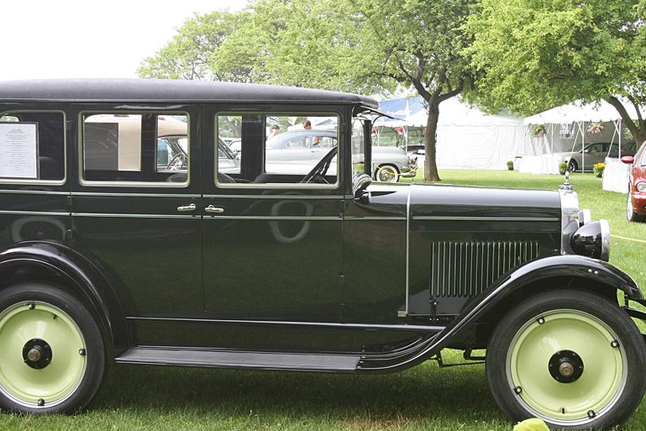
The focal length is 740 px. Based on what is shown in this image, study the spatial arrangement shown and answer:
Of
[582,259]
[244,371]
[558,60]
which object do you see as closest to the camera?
[582,259]

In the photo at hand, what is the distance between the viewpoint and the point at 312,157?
483cm

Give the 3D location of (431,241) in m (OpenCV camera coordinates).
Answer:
(0.70, 0.17, 4.83)

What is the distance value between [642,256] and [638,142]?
48.1 feet

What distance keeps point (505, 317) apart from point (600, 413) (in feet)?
2.58

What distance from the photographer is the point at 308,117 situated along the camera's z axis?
475 centimetres

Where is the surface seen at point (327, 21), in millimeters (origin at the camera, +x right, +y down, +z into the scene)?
(163, -7932, 30304)

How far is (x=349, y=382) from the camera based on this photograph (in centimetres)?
560

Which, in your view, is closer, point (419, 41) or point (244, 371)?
point (244, 371)

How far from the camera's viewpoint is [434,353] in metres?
4.56

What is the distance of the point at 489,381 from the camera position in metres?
4.58

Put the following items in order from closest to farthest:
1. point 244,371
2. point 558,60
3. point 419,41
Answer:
point 244,371, point 558,60, point 419,41

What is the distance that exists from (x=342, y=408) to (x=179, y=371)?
1.54 m

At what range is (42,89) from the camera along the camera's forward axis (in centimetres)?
486

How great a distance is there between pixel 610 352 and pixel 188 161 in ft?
9.47

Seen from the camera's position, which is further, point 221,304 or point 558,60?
point 558,60

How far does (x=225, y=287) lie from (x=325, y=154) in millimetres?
1104

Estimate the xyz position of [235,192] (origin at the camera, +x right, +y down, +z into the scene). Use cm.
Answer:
(-57, -15, 480)

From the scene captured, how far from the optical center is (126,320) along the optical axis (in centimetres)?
490

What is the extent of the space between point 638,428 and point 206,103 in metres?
3.38

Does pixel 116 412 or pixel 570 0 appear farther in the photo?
pixel 570 0

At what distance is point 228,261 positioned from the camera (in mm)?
4840

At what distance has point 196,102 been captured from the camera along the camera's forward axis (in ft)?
15.7
